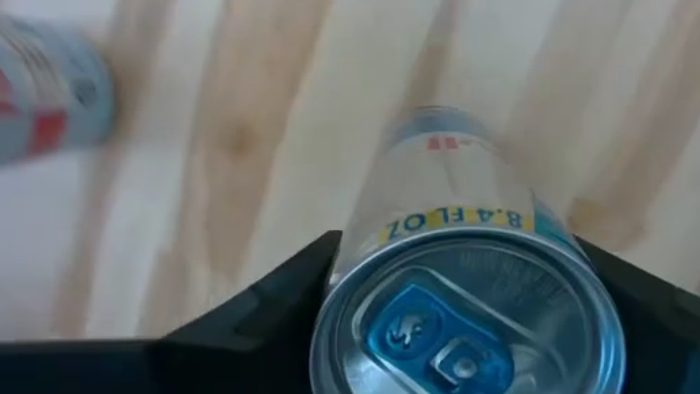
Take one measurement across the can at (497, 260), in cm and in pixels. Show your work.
Actual size ~ 4.1 cm
Edge pixels: (335, 260), (588, 260)
Size in pixels = 588 - 335 = 253 px
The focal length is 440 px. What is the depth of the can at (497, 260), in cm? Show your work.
Depth = focal length * actual size / size in pixels = 440 * 4.1 / 253 = 7.1 cm
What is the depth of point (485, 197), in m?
0.08
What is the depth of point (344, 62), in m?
0.19
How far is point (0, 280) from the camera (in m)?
0.22
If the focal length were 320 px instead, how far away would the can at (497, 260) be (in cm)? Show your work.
Depth = focal length * actual size / size in pixels = 320 * 4.1 / 253 = 5.2 cm
